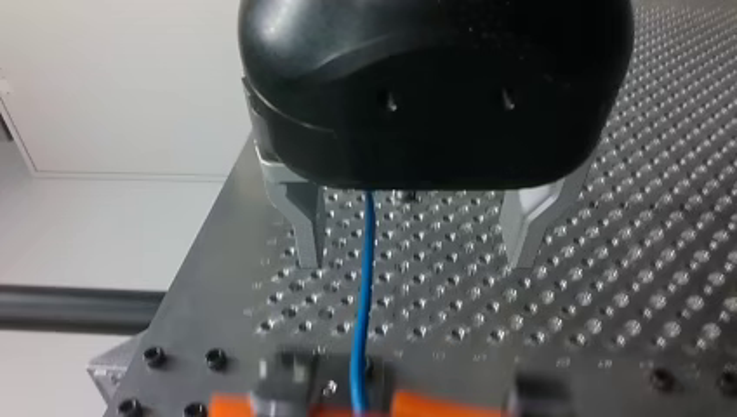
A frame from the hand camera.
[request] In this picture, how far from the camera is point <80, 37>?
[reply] Approximately 1.362m.
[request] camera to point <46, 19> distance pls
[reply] Approximately 1.334m.
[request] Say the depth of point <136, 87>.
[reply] Approximately 1.451m.
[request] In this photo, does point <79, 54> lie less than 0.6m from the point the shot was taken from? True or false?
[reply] False.
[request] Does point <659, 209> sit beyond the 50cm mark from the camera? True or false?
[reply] False.
